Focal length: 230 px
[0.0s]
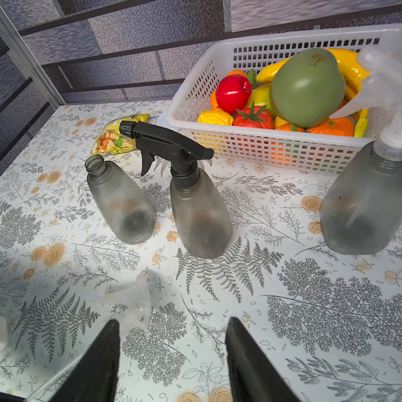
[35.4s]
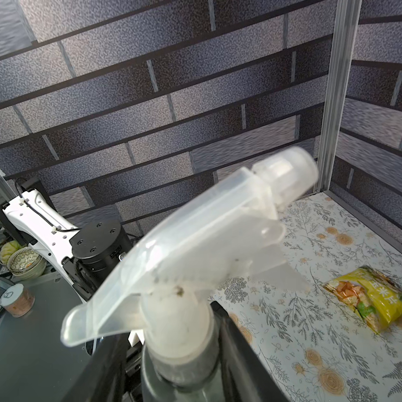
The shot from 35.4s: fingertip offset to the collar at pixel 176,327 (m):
0.00 to the right, 0.02 up, 0.01 back
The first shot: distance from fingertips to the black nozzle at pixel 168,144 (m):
0.16
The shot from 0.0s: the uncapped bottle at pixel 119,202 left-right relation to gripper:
left
